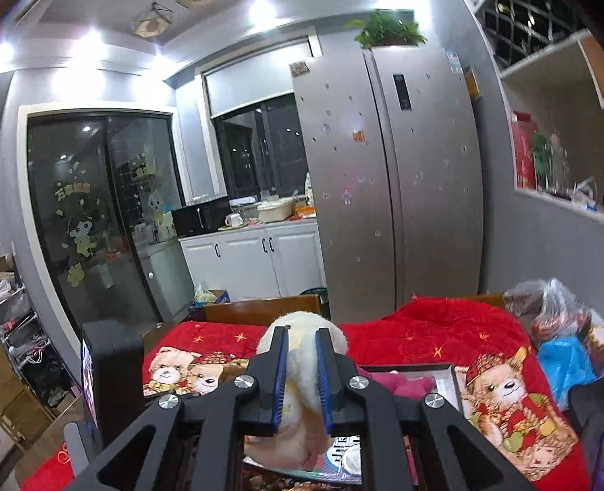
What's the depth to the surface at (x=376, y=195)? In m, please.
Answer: 1.140
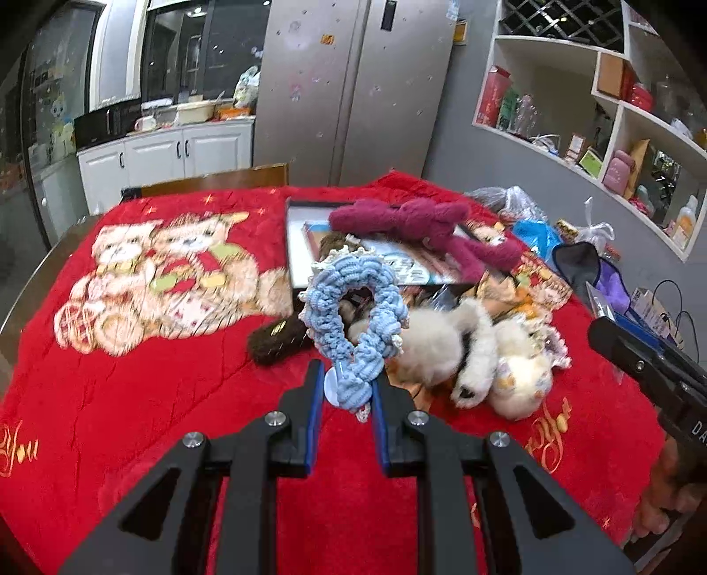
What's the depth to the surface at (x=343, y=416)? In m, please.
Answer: 0.202
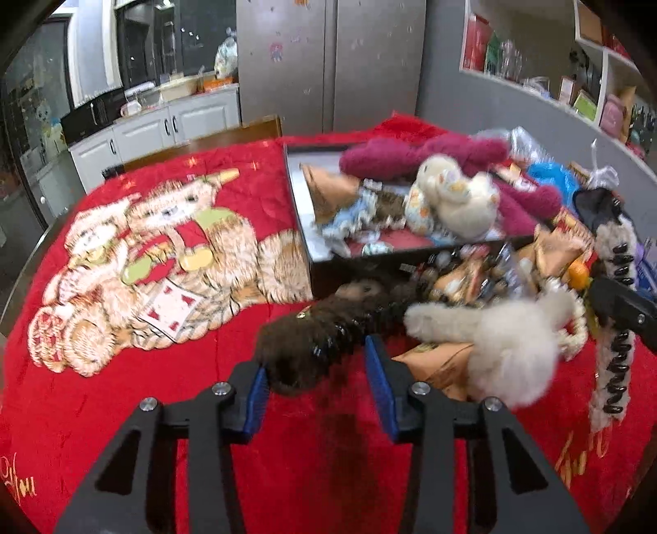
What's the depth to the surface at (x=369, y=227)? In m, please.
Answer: 0.218
